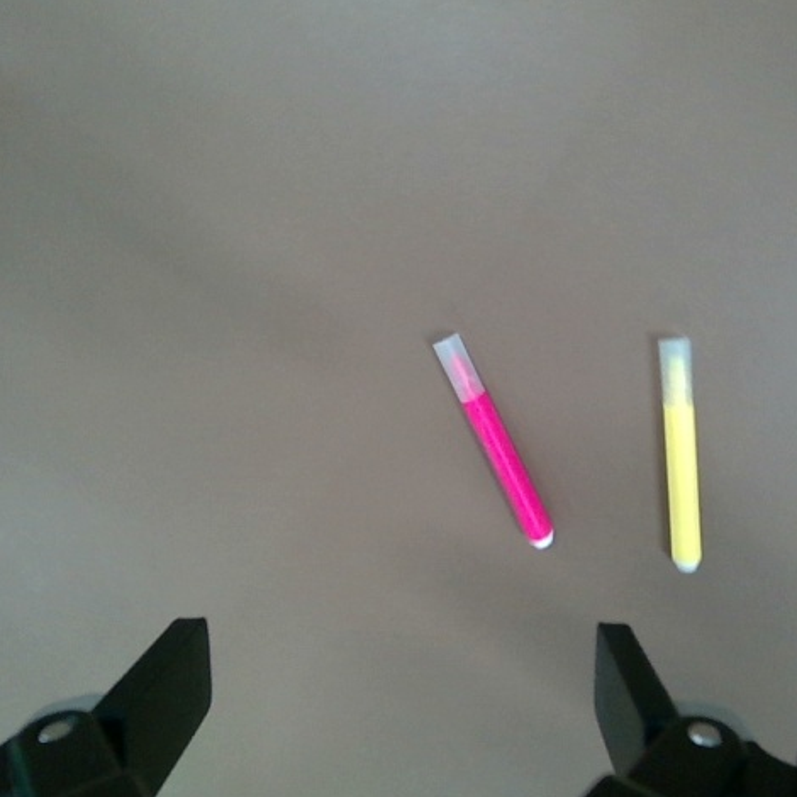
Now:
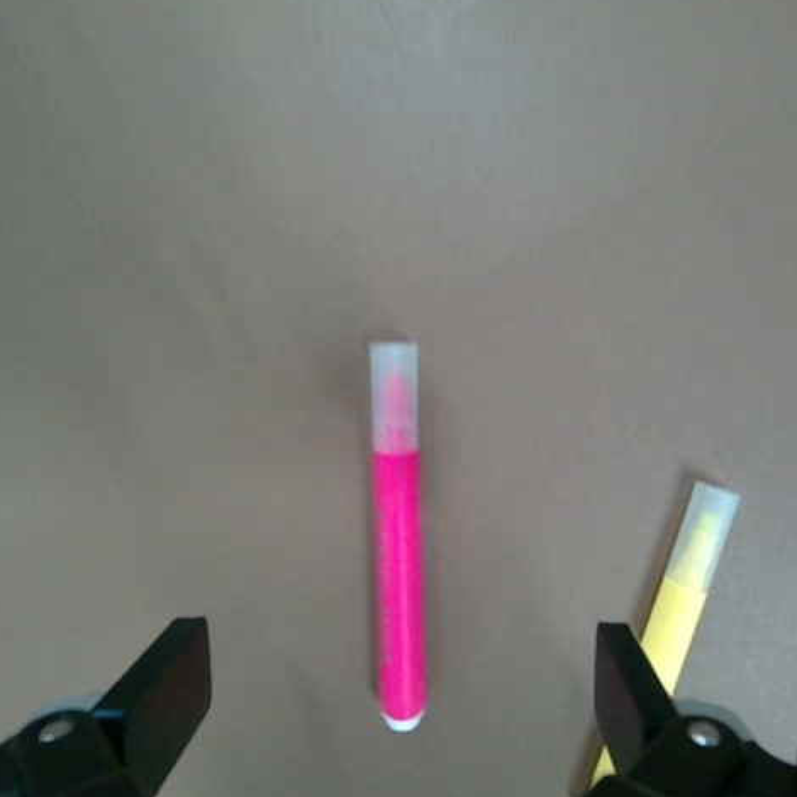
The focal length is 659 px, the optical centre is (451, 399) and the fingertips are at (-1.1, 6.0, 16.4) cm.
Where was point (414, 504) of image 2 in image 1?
[495, 422]
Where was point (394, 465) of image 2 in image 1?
[474, 406]
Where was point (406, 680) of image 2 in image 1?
[533, 518]
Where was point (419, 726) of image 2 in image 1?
[555, 541]
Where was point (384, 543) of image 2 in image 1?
[488, 451]
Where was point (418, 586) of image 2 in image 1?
[518, 466]
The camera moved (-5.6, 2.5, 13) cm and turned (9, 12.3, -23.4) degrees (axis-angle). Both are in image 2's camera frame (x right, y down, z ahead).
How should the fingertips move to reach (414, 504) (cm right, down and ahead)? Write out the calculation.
Match in image 1: (495, 422)
Lens distortion: small
With the camera's turn undone = (495, 422) rotated by (-9, -12.3, 23.4) degrees = (321, 512)
Disparity in x = 321 - 414 = -93 px
Pixels from centre = 321 - 451 = -130 px
Depth = (focal length * move right - pixels from centre * move ahead) / disparity = (659 * (-5.6) - (-130) * 13) / (-93) = (-3690.4 - (-1690)) / (-93) = -2000.4 / (-93) = 21.5 cm
Right of the camera = (x - centre x) * depth / focal length = (414 - 451) * 21.5 / 659 = -1.2 cm
Down from the camera = (y - centre y) * depth / focal length = (504 - 399) * 21.5 / 659 = 3.4 cm
Offset = (right, down, depth) - fingertips = (-1.2, 3.4, 21.5) - (-1.1, 6.0, 16.4) = (-0.1, -2.6, 5.1) cm
Is that point where the fingertips would close? no
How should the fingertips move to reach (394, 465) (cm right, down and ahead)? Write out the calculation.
Match in image 1: (474, 406)
Lens distortion: small
With the camera's turn undone = (474, 406) rotated by (-9, -12.3, 23.4) degrees = (308, 489)
Disparity in x = 308 - 394 = -86 px
Pixels from centre = 308 - 451 = -143 px
Depth = (focal length * move right - pixels from centre * move ahead) / disparity = (659 * (-5.6) - (-143) * 13) / (-86) = (-3690.4 - (-1859)) / (-86) = -1831.4 / (-86) = 21.3 cm
Right of the camera = (x - centre x) * depth / focal length = (394 - 451) * 21.3 / 659 = -1.8 cm
Down from the camera = (y - centre y) * depth / focal length = (465 - 399) * 21.3 / 659 = 2.1 cm
Offset = (right, down, depth) - fingertips = (-1.8, 2.1, 21.3) - (-1.1, 6.0, 16.4) = (-0.7, -3.9, 4.9) cm
Is that point where the fingertips would close? no
